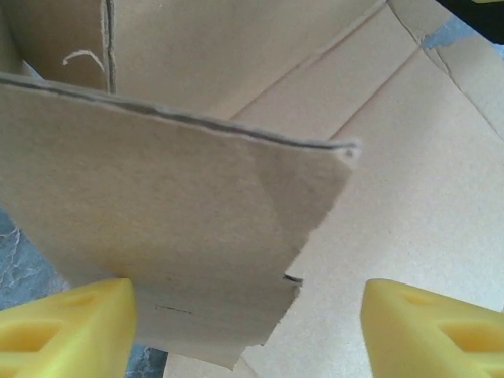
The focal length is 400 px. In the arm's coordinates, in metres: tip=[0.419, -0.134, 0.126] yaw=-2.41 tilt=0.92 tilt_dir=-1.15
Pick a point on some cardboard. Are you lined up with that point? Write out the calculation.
Cardboard: at (190, 206)
Where the gripper would land, going straight down: (247, 298)
Offset right in the picture ≈ -0.021 m
Offset up in the picture ≈ 0.014 m
Picture right, in the arm's axes = (cos(yaw), sin(yaw)) = (cos(-2.41), sin(-2.41)) = (-0.744, -0.668)
Picture up, in the arm's axes = (-sin(yaw), cos(yaw)) = (0.668, -0.744)
Move = offset right × picture right + offset up × picture up = -0.021 × (-0.744, -0.668) + 0.014 × (0.668, -0.744) = (0.025, 0.004) m
Target = tip + move = (0.419, -0.134) + (0.025, 0.004) = (0.444, -0.130) m
Length of the move = √(0.025² + 0.004²) = 0.025 m
Lined up (within 0.02 m)? 0.025 ≥ 0.02, so no
